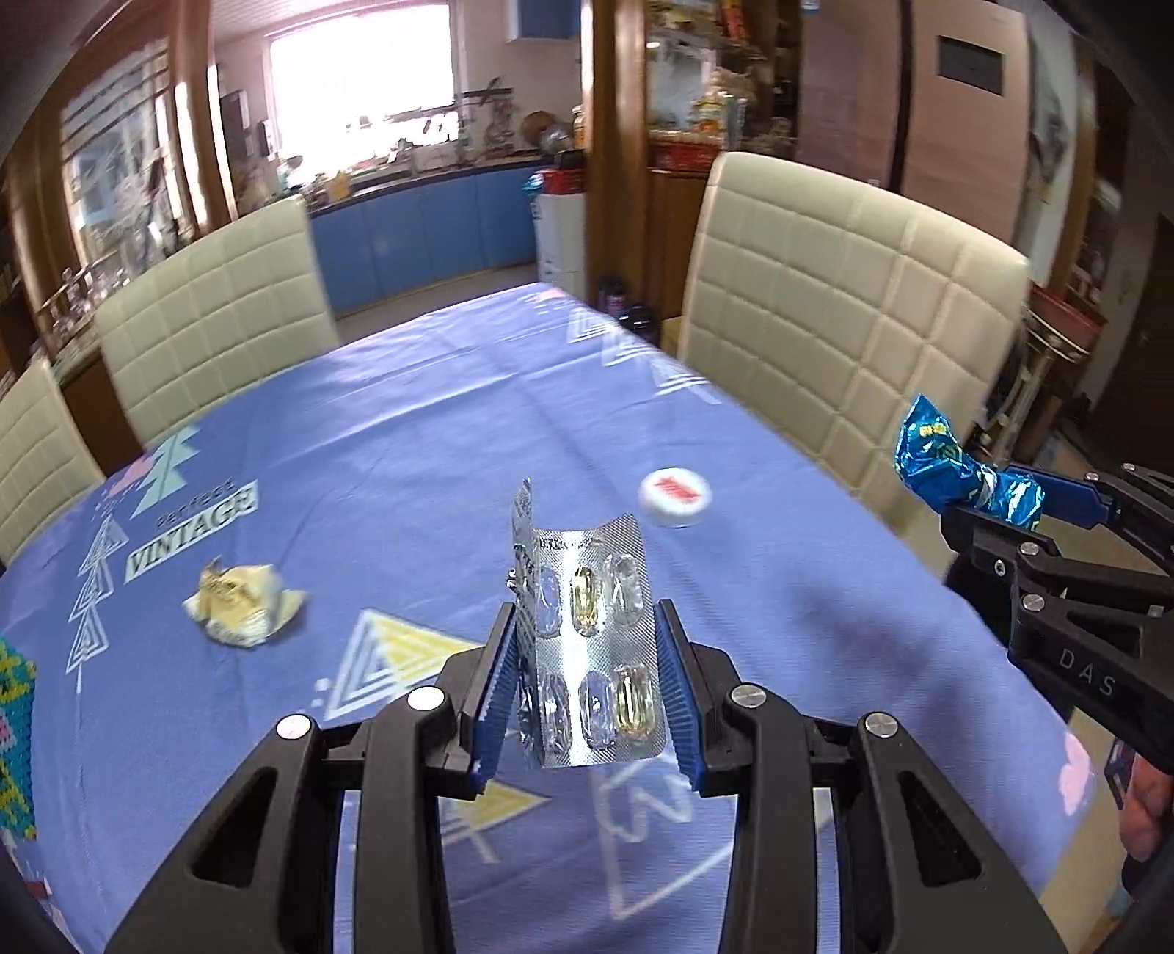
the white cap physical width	4 centimetres
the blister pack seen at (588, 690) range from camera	12 centimetres
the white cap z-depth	27 centimetres
